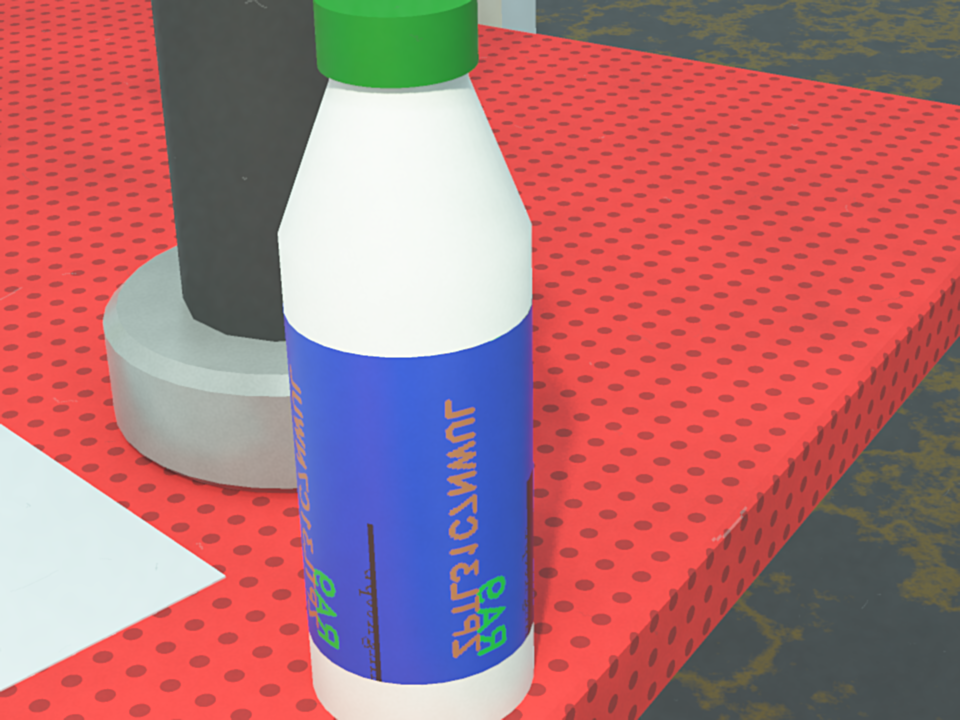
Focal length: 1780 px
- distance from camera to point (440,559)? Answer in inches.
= 13.9
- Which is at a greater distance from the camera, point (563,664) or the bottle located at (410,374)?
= point (563,664)
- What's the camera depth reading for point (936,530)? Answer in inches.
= 76.7
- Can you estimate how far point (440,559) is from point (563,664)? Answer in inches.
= 2.3
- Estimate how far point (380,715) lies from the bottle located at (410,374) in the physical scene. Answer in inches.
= 3.2
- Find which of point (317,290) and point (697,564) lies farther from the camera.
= point (697,564)
